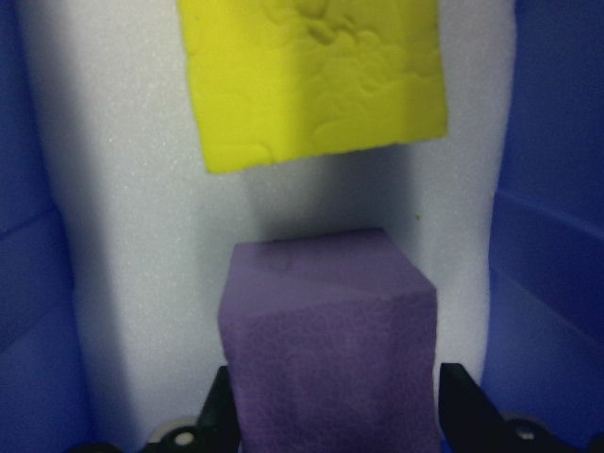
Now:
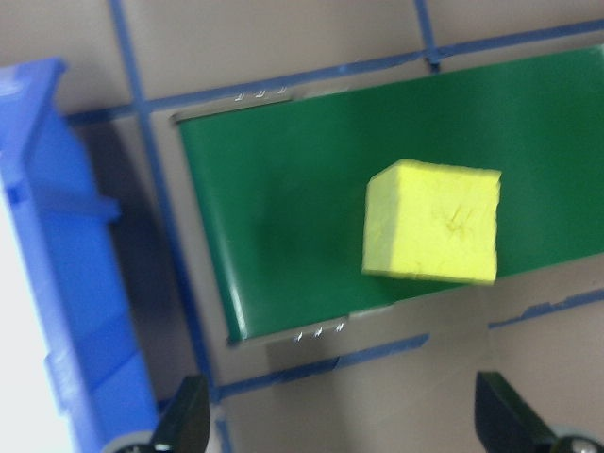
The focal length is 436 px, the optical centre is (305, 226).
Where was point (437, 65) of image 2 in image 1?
out of view
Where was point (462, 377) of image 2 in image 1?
out of view
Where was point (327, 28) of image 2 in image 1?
out of view
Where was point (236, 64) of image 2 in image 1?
out of view
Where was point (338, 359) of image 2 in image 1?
out of view
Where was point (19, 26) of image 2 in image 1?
out of view
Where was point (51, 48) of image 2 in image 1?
out of view
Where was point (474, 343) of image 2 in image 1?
out of view
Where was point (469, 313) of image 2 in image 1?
out of view
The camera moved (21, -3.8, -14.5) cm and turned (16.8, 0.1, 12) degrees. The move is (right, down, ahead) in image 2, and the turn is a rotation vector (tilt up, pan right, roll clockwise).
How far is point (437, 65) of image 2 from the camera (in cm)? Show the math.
Same point in image 1: out of view, so can't triangulate
Estimated depth ≈ 37.2 cm
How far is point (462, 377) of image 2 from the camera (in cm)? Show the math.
Same point in image 1: out of view, so can't triangulate
Estimated depth ≈ 37.1 cm
